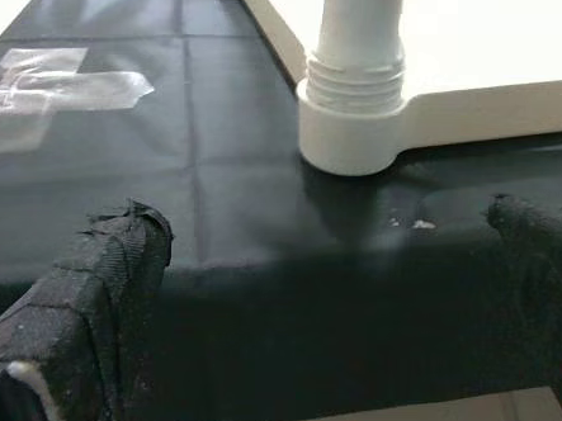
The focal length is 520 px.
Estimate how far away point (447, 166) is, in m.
0.272
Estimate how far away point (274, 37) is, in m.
0.404
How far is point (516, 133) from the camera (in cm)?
28.9
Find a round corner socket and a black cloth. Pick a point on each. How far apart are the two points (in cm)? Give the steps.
Round corner socket: at (341, 143), depth: about 25.0 cm
Black cloth: at (322, 293), depth: about 21.5 cm
Difference in the image plane: about 6.5 cm
Depth difference = 25.0 - 21.5 = 3.5 cm
Total distance = sqrt(difference in the image plane^2 + depth difference^2) = sqrt(6.5^2 + 3.5^2) = 7.4 cm
